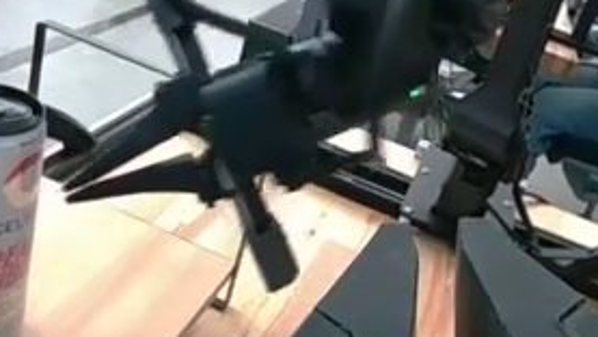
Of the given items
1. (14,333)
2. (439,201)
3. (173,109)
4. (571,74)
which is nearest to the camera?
(173,109)

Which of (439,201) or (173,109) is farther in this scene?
(439,201)

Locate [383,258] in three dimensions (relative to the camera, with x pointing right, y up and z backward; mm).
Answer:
(11, -11, -88)

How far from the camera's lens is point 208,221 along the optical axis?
696 millimetres

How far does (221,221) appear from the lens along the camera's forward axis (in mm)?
701

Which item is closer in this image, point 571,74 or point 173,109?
point 173,109

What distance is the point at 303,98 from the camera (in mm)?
353

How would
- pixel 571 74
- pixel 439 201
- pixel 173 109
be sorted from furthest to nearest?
pixel 571 74
pixel 439 201
pixel 173 109

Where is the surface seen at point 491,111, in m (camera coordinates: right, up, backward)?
(0.191, 0.057, -0.680)

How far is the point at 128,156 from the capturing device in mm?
386

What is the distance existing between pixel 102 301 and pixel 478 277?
0.455 metres

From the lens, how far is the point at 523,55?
639 mm

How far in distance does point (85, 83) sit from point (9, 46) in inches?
16.54

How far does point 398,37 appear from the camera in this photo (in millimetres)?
353

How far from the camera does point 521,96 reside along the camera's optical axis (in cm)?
66.8

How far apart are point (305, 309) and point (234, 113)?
12.77 inches

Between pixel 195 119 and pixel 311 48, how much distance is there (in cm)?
7.1

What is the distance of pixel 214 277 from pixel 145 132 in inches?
8.03

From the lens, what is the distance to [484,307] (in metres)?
0.076

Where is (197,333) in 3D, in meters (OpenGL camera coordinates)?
(-0.078, -0.129, -0.562)

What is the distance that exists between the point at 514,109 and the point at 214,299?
1.098ft

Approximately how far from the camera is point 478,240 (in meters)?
0.096

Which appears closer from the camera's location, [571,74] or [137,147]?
[137,147]
